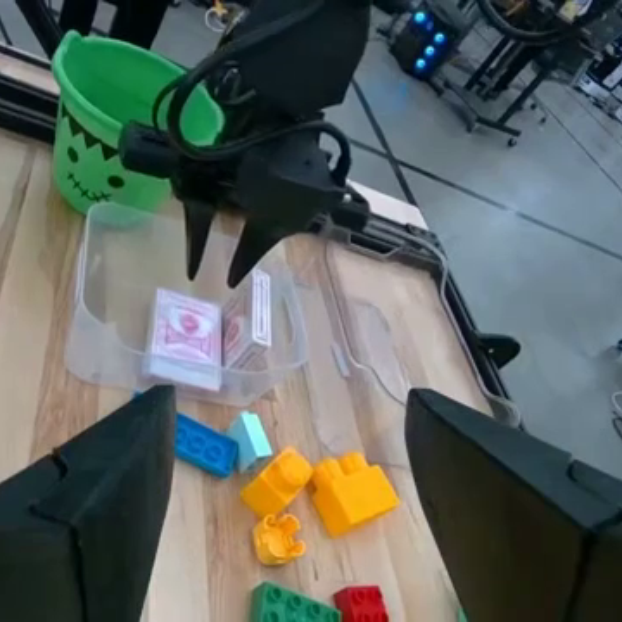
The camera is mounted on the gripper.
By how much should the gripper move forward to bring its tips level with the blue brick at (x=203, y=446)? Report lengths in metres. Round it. Estimated 0.29 metres.
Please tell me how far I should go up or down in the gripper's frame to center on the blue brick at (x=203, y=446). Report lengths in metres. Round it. The gripper should go 0.21 metres down.
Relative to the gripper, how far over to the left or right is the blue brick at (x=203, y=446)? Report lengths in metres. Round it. Probably 0.04 metres to the left.
